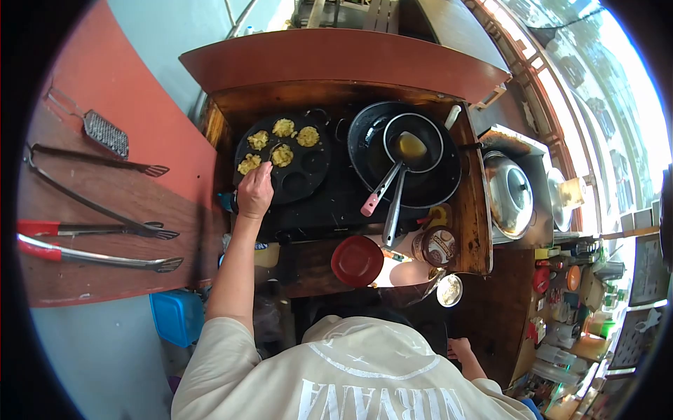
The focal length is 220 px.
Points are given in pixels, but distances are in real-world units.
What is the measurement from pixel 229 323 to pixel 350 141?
496 mm

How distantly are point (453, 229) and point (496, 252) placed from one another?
1.272ft

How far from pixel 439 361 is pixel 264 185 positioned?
0.475 m

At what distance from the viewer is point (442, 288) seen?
666 millimetres

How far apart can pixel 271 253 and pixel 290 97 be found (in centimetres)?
49.3

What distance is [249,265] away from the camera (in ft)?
1.381

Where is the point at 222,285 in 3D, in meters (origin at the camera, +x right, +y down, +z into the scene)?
(-0.249, 0.137, 0.361)

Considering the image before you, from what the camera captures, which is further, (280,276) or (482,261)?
(280,276)

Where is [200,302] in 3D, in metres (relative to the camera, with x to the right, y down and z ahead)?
(-0.383, 0.221, 0.433)

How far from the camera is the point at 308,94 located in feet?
1.813

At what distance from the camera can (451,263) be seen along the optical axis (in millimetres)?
678

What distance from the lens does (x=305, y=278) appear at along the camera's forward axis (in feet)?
2.196

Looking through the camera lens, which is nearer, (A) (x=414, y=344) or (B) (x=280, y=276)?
(A) (x=414, y=344)

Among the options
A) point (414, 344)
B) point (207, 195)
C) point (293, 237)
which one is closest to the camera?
point (414, 344)

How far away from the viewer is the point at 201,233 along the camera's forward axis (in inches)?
18.96

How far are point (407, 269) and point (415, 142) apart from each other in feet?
1.391

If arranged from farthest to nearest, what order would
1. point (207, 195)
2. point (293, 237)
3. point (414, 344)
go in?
point (293, 237) → point (207, 195) → point (414, 344)

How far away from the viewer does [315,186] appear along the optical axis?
1.865 feet

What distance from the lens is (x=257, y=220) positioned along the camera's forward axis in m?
0.449

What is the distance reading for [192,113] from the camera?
511mm

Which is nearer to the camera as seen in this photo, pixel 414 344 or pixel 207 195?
pixel 414 344

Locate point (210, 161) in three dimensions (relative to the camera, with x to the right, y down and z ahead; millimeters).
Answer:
(-397, -159, 517)

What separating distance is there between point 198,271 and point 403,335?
1.707ft
